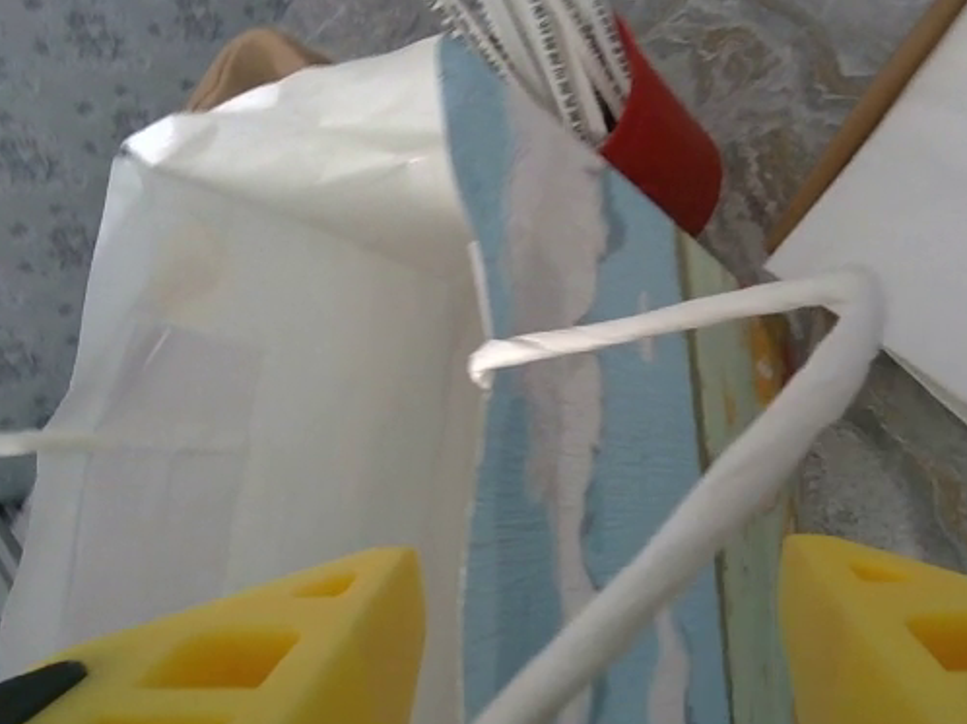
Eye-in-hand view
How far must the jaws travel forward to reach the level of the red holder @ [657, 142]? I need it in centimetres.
27.0 centimetres.
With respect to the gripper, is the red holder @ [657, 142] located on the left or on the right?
Right.
